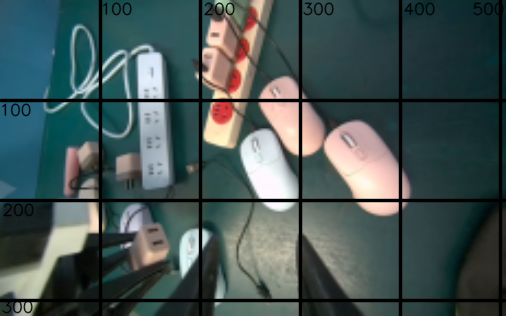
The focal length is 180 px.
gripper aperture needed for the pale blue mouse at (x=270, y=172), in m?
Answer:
roughly 0.056 m
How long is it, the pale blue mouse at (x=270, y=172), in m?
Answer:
roughly 0.113 m
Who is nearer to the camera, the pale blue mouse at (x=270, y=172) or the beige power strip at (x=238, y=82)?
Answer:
the pale blue mouse
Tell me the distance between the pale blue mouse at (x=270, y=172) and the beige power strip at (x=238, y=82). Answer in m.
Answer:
roughly 0.135 m
